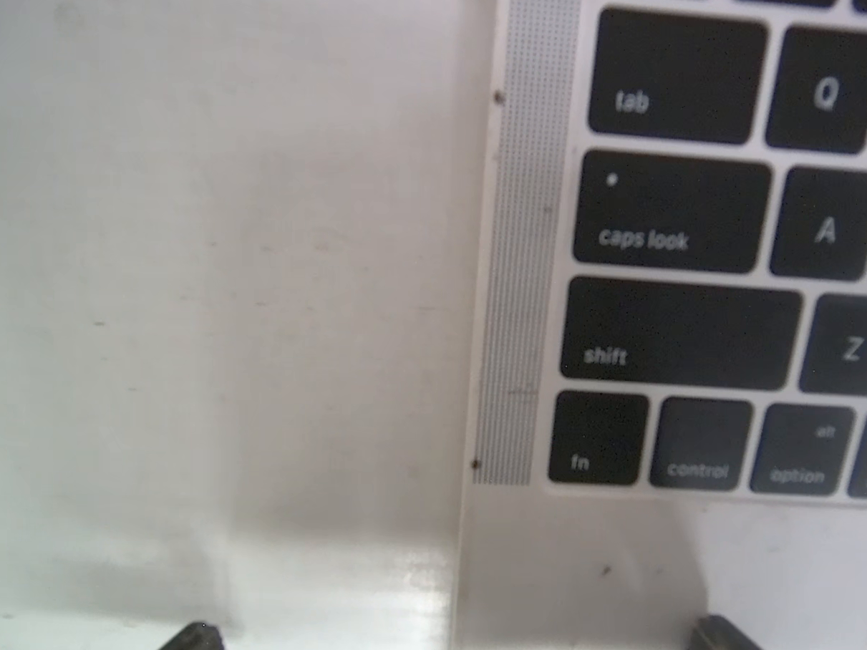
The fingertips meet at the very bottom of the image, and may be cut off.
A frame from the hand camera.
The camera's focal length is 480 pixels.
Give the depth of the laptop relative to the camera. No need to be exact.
8 cm.
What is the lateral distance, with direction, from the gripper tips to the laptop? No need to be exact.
6 cm right.
